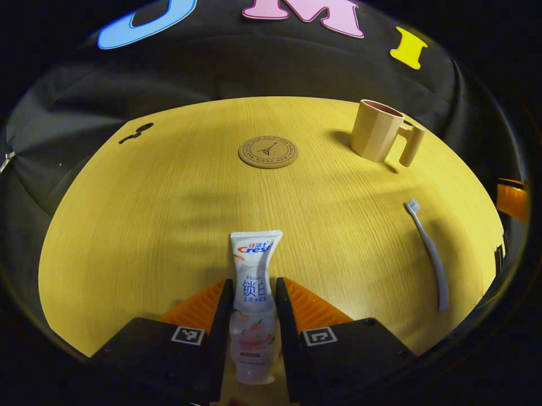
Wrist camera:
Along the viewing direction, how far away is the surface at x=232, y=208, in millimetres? 187 millimetres.
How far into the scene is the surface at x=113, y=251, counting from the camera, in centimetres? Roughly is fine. 14 centimetres.
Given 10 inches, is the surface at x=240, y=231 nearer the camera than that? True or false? True.
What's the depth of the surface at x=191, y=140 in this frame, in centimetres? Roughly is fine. 29 centimetres.
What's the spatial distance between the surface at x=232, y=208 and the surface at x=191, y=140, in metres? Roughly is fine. 0.20 metres.
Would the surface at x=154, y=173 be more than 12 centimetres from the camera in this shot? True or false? True.
